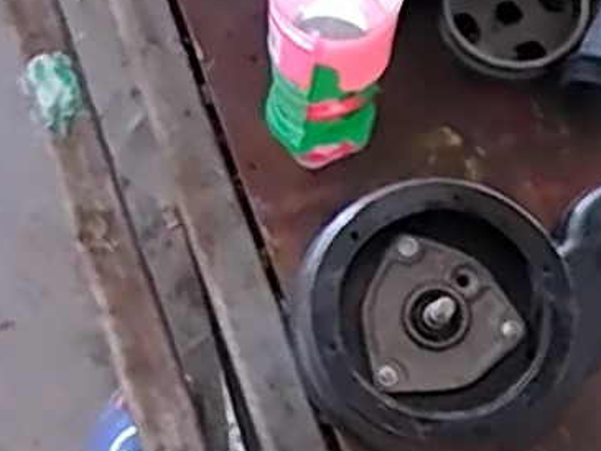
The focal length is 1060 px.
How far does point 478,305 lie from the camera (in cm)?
45.4

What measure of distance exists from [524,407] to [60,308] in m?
1.092

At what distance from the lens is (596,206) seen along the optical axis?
1.482 feet

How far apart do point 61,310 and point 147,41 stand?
0.837 m

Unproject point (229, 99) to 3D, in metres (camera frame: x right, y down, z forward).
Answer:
(-0.044, -0.079, 0.664)

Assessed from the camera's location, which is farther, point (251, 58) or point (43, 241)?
point (43, 241)

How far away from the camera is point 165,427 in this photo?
0.602 meters

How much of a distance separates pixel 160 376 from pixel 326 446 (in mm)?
104

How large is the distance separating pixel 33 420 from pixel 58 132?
850mm

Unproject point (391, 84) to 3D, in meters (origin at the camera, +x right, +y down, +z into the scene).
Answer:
(0.055, -0.086, 0.643)

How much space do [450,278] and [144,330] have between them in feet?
0.735

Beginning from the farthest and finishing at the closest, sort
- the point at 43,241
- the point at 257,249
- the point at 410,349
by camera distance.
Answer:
the point at 43,241, the point at 257,249, the point at 410,349

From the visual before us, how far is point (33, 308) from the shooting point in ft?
4.732

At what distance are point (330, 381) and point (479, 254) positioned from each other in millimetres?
89

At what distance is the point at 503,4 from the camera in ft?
2.186

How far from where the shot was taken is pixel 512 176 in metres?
0.666

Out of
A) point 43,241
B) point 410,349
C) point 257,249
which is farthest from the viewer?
point 43,241

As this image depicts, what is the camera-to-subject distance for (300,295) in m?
0.437

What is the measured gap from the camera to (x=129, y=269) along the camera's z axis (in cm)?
62.3

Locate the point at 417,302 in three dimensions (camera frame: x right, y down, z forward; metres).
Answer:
(0.050, 0.033, 0.450)

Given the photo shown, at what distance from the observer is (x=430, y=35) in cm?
63.9

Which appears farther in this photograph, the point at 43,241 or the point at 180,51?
the point at 43,241
